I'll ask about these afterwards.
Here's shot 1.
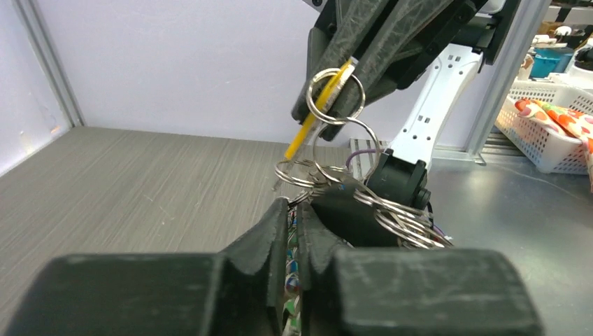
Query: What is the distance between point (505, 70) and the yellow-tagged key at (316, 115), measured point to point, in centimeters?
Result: 68.6
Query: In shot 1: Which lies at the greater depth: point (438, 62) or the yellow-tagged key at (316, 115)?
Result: point (438, 62)
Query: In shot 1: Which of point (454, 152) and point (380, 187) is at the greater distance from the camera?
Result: point (454, 152)
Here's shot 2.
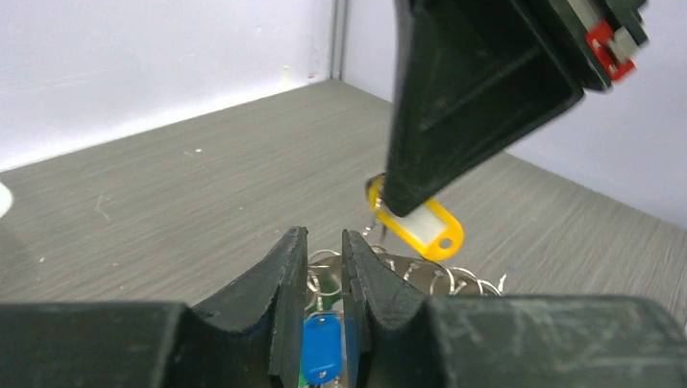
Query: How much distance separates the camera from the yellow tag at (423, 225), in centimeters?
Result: 17.7
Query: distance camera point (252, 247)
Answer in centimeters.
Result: 46.3
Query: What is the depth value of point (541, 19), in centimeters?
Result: 13.1
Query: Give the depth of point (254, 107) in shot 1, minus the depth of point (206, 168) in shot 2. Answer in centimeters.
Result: 13.7
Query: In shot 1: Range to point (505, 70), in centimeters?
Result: 61.1
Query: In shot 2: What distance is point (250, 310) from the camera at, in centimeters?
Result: 7.6
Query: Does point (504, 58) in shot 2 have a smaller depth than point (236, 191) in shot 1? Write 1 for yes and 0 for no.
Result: 1
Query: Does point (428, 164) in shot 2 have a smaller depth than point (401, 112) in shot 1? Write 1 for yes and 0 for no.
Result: 1
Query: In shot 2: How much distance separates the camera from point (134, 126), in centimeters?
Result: 66.2
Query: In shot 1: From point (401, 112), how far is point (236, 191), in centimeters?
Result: 41.2
